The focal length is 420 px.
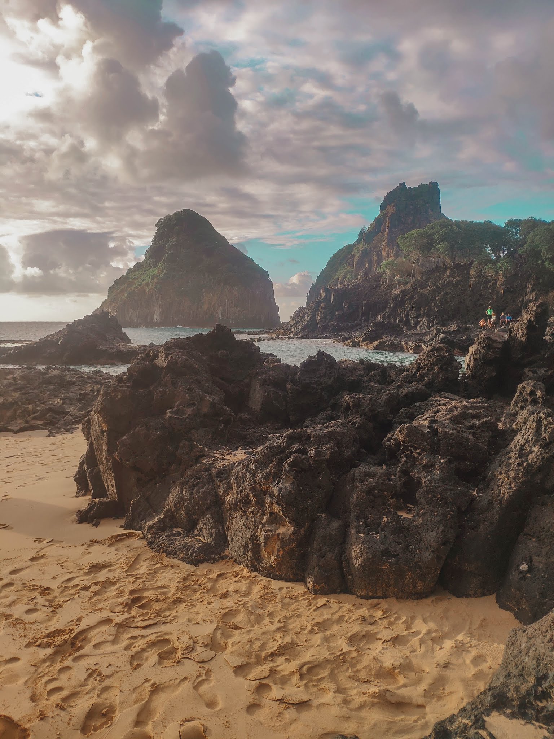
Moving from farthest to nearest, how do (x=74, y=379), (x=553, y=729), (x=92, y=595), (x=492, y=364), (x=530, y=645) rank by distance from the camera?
(x=74, y=379) → (x=492, y=364) → (x=92, y=595) → (x=530, y=645) → (x=553, y=729)

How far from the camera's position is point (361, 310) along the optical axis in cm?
6319

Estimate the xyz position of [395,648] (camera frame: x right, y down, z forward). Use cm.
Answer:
(97, 229, 344)

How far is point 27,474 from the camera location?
8500 millimetres

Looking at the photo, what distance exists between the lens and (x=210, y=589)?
14.4 feet

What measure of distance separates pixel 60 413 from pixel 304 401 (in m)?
10.2

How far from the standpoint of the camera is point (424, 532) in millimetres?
4074

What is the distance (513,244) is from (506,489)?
6568cm

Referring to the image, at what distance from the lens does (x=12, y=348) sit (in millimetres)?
40031

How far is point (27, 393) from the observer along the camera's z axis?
17.0 meters

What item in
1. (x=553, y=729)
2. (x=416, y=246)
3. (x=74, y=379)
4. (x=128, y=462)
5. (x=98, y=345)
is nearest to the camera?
(x=553, y=729)

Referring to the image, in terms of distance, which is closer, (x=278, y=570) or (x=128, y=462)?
(x=278, y=570)

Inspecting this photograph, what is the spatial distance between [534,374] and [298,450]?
4797mm

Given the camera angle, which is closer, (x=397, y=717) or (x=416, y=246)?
(x=397, y=717)

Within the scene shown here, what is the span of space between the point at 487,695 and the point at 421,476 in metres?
2.14

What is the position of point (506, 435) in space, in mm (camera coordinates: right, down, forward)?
(2692, 775, 4914)

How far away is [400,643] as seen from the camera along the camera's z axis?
3494 millimetres

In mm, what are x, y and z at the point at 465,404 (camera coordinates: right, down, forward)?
(2517, 465, 5605)

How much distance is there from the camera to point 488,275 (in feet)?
160

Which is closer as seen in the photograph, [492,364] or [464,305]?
[492,364]

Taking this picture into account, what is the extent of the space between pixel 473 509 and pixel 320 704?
2256 mm

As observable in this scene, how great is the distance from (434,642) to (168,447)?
14.2 feet

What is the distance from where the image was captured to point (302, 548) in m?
4.48
